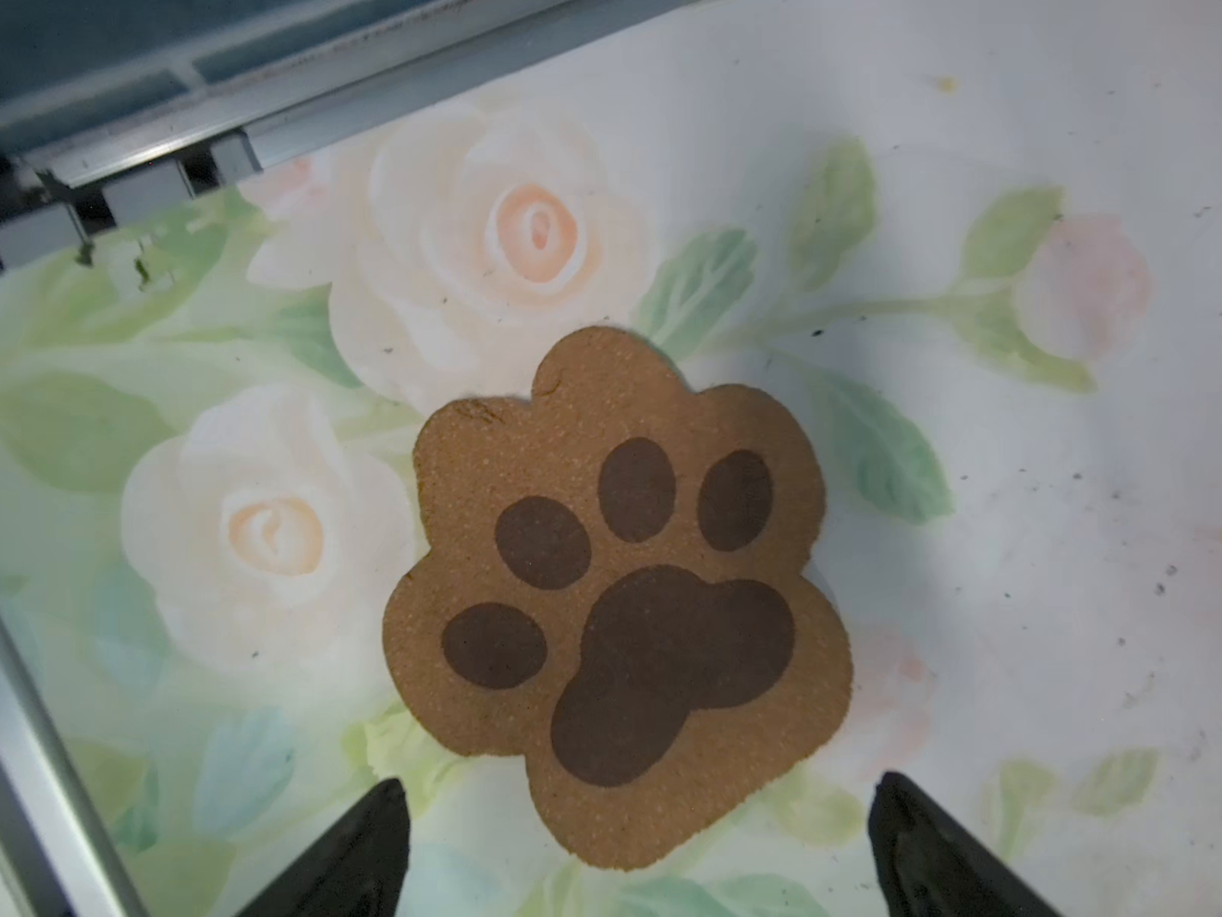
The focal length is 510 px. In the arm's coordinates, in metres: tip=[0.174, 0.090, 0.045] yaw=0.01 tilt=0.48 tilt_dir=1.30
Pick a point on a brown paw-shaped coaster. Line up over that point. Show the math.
Brown paw-shaped coaster: at (613, 635)
Where the gripper would land: (612, 707)
Offset right in the picture ≈ 0.000 m
Offset up in the picture ≈ 0.017 m
Picture right, in the arm's axes = (cos(yaw), sin(yaw)) = (cos(0.01), sin(0.01)) = (1.000, 0.010)
Picture up, in the arm's axes = (-sin(yaw), cos(yaw)) = (-0.010, 1.000)
Move = offset right × picture right + offset up × picture up = 0.000 × (1.000, 0.010) + 0.017 × (-0.010, 1.000) = (0.000, 0.017) m
Goal = tip + move = (0.174, 0.090) + (0.000, 0.017) = (0.174, 0.107) m
Distance to move = √(0.000² + 0.017²) = 0.017 m
Lined up before moving (within 0.02 m)? 0.017 < 0.02, so yes
